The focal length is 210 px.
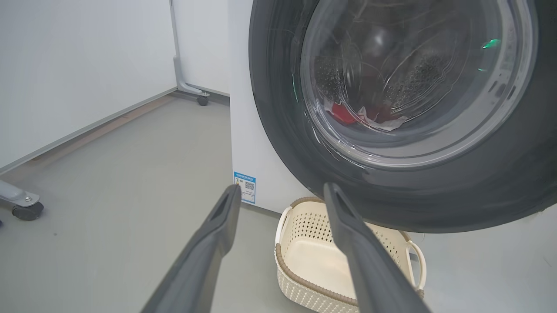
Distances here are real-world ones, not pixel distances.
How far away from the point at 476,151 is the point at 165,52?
3.832 feet

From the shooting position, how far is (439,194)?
0.389 meters

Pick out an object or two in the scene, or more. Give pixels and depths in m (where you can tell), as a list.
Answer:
- stand leg (200, 100): 1.050 m
- caster (25, 210)

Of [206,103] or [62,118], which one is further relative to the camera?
[206,103]

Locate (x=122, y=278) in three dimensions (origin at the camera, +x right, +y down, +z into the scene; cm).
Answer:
(-32.2, 23.1, 42.2)

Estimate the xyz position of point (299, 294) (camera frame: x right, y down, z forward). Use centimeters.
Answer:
(3.6, 24.0, 39.1)

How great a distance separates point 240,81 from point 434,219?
46.2 cm

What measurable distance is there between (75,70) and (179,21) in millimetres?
479

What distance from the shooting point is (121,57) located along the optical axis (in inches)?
31.25

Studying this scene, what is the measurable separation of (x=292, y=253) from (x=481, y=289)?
0.558 m

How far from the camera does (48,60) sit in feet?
1.951

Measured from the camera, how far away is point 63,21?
23.35 inches

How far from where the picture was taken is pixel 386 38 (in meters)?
0.367

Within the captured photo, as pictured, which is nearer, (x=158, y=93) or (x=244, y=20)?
(x=244, y=20)

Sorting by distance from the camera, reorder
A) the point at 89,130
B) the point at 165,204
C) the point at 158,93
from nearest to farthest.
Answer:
the point at 165,204 → the point at 89,130 → the point at 158,93

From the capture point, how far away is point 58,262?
0.411 meters

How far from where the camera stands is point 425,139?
0.401 meters

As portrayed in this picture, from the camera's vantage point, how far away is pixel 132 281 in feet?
1.383
